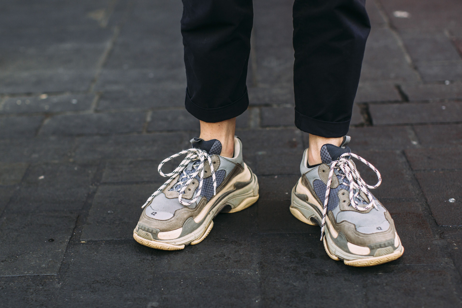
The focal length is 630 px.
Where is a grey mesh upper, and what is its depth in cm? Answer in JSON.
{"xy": [207, 188], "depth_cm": 139.3}
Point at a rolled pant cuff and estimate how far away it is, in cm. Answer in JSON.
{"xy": [218, 111], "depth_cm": 136.7}
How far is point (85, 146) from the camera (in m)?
1.778
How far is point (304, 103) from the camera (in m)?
1.341
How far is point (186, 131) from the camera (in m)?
1.826
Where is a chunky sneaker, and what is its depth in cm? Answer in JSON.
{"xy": [344, 209], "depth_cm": 130.4}
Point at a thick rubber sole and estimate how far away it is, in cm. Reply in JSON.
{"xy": [208, 222], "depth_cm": 138.6}
